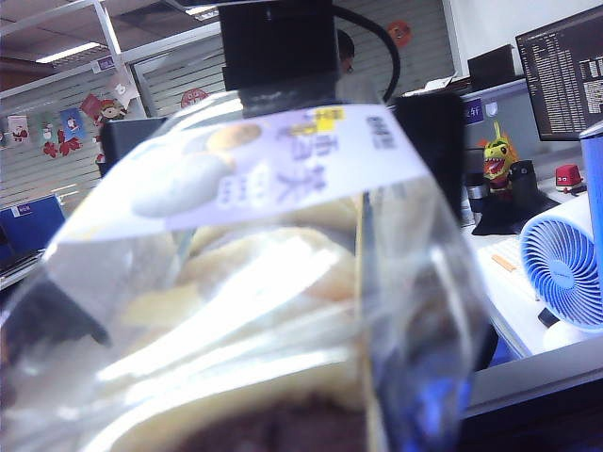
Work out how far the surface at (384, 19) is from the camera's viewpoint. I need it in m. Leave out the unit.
2.796
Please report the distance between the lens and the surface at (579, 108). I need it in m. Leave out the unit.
1.182
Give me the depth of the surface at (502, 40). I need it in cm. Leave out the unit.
204.8
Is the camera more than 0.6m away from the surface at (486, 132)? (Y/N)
Y
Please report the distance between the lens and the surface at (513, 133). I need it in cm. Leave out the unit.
143.9
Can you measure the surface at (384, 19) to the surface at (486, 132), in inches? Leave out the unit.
66.7
